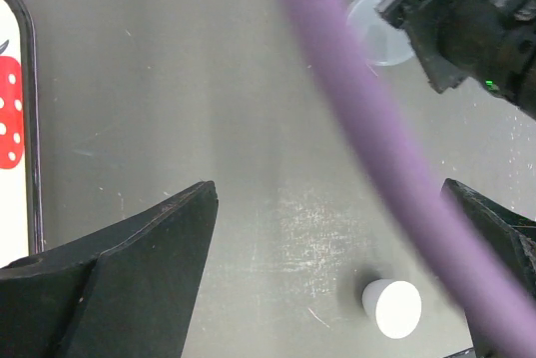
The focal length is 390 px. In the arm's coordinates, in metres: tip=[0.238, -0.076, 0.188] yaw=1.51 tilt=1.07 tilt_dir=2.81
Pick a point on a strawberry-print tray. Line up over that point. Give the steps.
Strawberry-print tray: at (21, 210)
Going straight down, the gripper lands at: (233, 193)
Error right in the image ≈ -0.136 m
Error up in the image ≈ -0.011 m
Image right, in the arm's axes = (cos(yaw), sin(yaw)) = (cos(1.51), sin(1.51)) = (0.061, 0.998)
Image up, in the arm's axes = (-sin(yaw), cos(yaw)) = (-0.998, 0.061)
Move = error right × image right + error up × image up = -0.136 × (0.061, 0.998) + (-0.011) × (-0.998, 0.061) = (0.003, -0.136) m
New position = tip + move = (0.238, -0.076) + (0.003, -0.136) = (0.241, -0.212) m
Length of the move = √(0.003² + (-0.136)²) = 0.136 m
Lined up already (within 0.02 m)? 0.136 ≥ 0.02, so no
